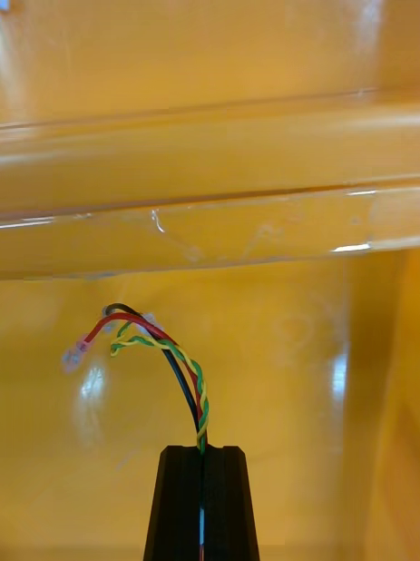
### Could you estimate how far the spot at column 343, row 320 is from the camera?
It's 16.6 cm away.

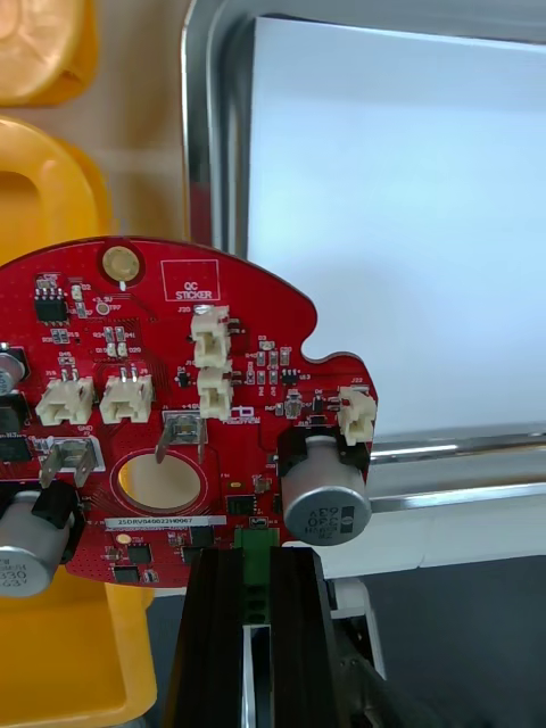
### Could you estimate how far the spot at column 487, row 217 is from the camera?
It's 22.5 cm away.

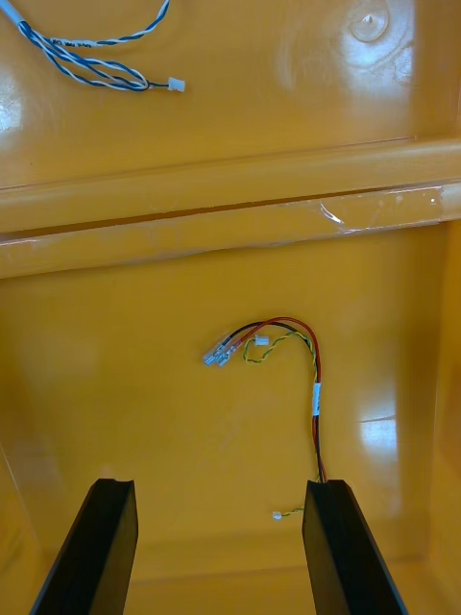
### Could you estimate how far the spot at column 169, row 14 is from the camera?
It's 18.3 cm away.

